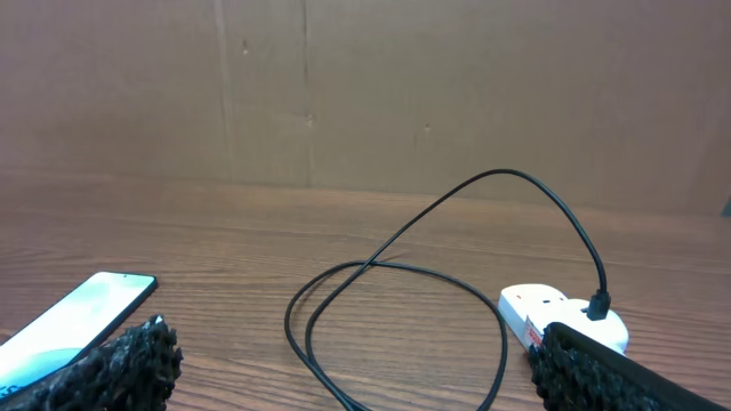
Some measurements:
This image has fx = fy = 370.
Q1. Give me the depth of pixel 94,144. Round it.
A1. 68 centimeters

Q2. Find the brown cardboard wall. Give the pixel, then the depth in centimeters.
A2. 366,93, 58 centimeters

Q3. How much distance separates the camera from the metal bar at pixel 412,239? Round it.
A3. There isn't a metal bar in this view.

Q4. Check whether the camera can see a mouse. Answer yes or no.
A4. No

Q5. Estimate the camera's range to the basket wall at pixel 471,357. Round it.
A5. I don't see any basket wall in this image.

